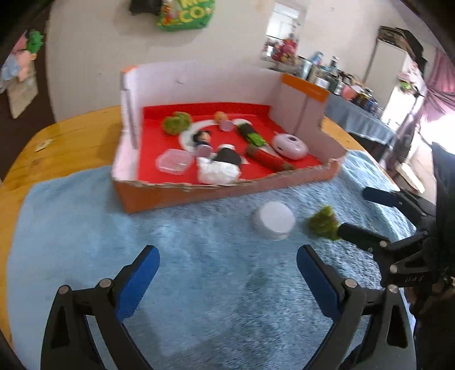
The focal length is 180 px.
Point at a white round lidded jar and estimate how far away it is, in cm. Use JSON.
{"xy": [274, 221], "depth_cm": 16.3}
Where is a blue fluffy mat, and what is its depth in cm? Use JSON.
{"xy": [199, 270], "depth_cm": 13.2}
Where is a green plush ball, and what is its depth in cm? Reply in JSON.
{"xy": [175, 122], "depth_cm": 23.3}
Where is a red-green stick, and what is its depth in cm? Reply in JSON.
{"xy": [267, 156], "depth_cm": 22.1}
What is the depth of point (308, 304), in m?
0.122
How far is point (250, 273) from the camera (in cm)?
13.8
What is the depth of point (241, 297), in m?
0.123
